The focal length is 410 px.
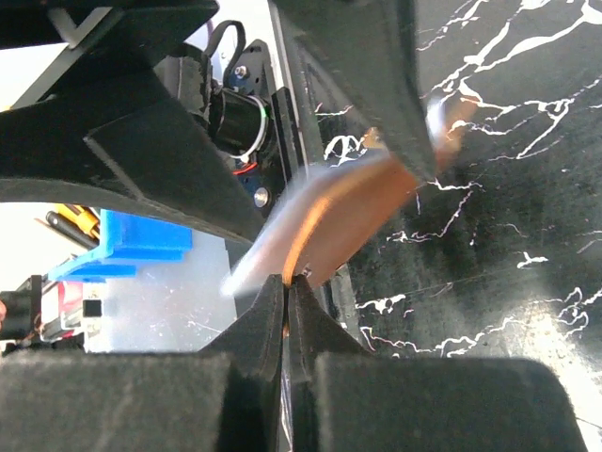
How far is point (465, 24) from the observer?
0.283 m

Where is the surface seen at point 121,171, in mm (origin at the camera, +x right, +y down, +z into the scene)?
(-55, -17, 124)

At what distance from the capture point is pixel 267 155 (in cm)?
41.4

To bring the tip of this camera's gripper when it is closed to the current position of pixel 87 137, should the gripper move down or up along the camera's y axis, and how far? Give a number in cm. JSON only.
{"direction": "up", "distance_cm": 4.6}

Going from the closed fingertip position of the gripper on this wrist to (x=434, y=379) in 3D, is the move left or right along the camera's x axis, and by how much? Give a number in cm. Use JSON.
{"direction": "right", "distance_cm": 1.6}

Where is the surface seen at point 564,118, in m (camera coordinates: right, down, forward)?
(0.151, -0.062, 0.235)

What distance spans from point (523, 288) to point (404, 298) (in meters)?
0.079

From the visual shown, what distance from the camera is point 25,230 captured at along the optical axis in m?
0.978

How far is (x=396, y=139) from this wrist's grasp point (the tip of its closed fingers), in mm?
66

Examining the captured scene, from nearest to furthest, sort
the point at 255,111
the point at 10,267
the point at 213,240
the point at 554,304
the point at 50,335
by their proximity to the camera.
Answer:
the point at 554,304 → the point at 255,111 → the point at 213,240 → the point at 50,335 → the point at 10,267

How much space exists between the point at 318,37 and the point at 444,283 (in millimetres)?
231

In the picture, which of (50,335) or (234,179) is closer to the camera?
(234,179)

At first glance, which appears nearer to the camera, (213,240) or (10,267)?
(213,240)

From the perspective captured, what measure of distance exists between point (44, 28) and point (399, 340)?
10.66 inches

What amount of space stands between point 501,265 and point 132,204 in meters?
0.218

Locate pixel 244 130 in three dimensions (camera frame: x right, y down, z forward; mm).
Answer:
(-55, -92, 394)

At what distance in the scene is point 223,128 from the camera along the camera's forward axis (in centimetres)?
38.1

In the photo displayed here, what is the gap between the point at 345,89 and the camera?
92 mm

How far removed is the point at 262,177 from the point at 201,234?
12.5cm

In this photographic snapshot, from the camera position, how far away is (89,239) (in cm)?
51.4

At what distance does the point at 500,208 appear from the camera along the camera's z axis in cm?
25.5

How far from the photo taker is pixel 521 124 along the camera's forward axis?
0.251 meters

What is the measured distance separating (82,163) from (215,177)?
0.052 m

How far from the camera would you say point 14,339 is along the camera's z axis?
2.793 feet

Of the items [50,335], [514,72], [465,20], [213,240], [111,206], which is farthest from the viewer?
[50,335]

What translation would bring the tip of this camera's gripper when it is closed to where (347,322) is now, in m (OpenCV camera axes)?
(0.044, 0.060, 0.194)

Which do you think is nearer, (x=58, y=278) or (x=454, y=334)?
(x=454, y=334)
